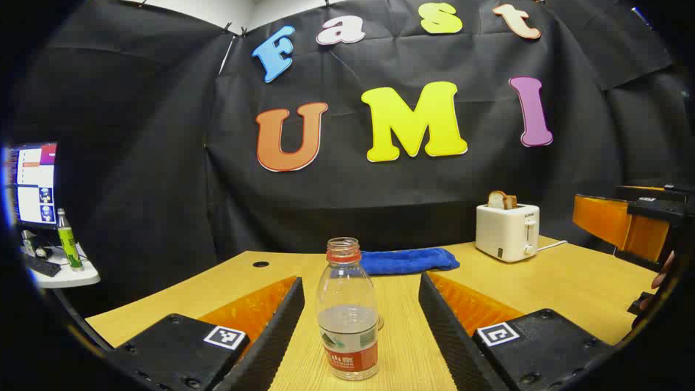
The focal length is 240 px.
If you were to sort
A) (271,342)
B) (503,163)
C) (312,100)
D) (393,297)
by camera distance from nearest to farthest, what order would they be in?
(271,342) < (393,297) < (503,163) < (312,100)

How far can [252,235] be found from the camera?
0.820 meters

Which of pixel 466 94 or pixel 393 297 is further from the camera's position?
pixel 466 94

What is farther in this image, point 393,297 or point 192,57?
point 192,57

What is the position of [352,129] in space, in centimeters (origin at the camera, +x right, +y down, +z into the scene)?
(1.4, -23.5, 71.0)

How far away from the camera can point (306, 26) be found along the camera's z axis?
2.504 feet

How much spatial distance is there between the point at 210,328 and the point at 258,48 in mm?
1163

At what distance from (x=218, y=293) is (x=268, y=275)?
0.514ft

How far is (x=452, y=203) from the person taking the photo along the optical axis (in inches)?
25.92

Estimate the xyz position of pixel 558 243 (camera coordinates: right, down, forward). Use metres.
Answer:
(0.590, 0.168, 0.449)

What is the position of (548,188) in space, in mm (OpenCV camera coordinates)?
(692, -16, 592)

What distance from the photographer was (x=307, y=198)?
743 millimetres

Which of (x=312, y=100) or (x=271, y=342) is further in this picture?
(x=312, y=100)

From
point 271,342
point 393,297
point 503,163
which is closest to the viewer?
point 271,342

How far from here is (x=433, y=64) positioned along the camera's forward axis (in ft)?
2.095

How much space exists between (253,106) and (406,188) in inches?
26.65

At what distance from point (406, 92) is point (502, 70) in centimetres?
38.7

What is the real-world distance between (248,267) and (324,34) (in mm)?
987

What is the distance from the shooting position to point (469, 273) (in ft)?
1.472

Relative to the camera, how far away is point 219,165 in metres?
0.820

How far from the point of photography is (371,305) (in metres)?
0.174

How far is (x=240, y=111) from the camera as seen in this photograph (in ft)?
2.672

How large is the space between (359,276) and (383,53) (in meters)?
0.815
